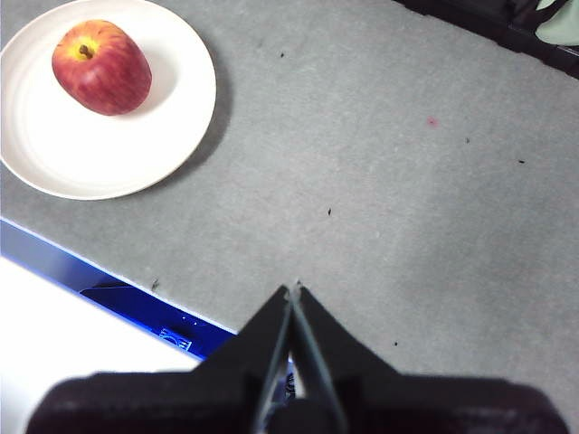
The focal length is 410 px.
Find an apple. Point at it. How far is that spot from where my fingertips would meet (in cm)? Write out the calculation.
Where the fingertips would meet: pixel (296, 294), depth ~ 13.4 cm
Apple: pixel (102, 68), depth ~ 31.7 cm
Forward = object depth - fingertip depth = 31.7 - 13.4 = 18.3 cm
Right of the fingertips ~ -15.0 cm
Down from the fingertips ~ -14.0 cm
Total distance = sqrt(forward**2 + right**2 + down**2) = sqrt(18.3**2 + (-15.0)**2 + (-14.0)**2) = 27.5 cm
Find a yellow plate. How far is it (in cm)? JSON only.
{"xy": [54, 149], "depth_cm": 37.1}
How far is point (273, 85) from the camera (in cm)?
39.6
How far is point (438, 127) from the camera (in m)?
0.392
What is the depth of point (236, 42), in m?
0.405
